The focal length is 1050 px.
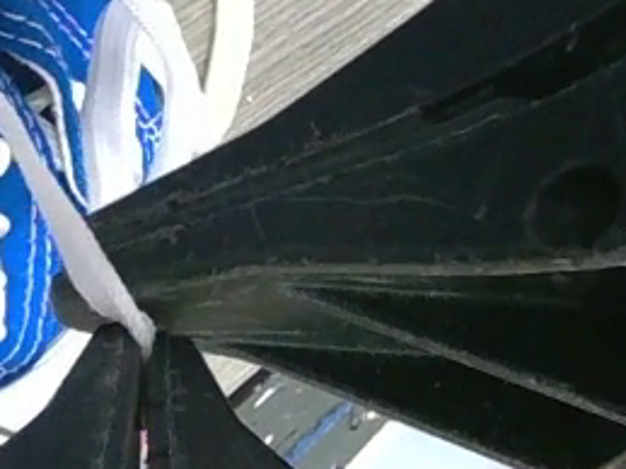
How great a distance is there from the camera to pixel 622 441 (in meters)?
0.140

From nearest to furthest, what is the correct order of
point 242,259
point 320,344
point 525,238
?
point 525,238, point 242,259, point 320,344

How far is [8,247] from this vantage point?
17.6 cm

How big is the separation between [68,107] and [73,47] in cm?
1.0

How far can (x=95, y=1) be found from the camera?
171mm

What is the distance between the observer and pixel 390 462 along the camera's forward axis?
0.545 m

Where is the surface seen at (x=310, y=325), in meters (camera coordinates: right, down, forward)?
(-0.001, 0.012, 0.143)

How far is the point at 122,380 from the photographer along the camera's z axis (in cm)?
11.3

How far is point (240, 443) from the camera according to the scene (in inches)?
3.78

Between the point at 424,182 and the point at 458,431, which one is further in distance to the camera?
the point at 458,431

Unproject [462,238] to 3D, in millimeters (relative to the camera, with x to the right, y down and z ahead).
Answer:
(14, 0, 108)

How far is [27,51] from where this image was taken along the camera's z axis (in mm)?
159

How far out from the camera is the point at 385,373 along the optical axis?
0.497 feet

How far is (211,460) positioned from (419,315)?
0.161 feet

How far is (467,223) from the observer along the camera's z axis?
0.108m

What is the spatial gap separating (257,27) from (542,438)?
178 mm

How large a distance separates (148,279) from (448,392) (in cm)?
4.7

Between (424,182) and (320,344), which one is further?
(320,344)

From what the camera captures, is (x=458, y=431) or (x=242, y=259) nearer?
(x=242, y=259)

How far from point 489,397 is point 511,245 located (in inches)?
2.05

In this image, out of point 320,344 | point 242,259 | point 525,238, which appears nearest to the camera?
point 525,238

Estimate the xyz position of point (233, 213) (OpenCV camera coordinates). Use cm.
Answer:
(-1.0, -0.2, 12.6)
